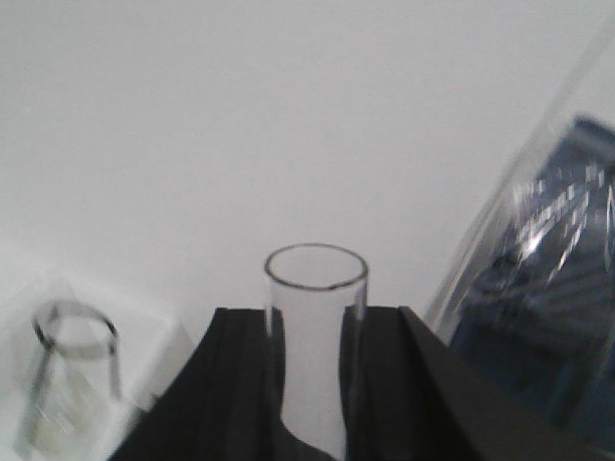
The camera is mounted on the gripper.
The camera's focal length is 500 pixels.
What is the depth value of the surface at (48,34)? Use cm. Approximately 58.5 centimeters.
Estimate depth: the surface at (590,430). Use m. Maybe 0.655 meters.
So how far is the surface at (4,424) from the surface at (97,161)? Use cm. Roughly 31.0 centimeters in a straight line.
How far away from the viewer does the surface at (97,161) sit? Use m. The camera is 0.620 meters from the surface at (97,161).
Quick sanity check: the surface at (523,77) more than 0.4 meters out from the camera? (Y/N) Y
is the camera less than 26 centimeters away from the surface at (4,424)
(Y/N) N
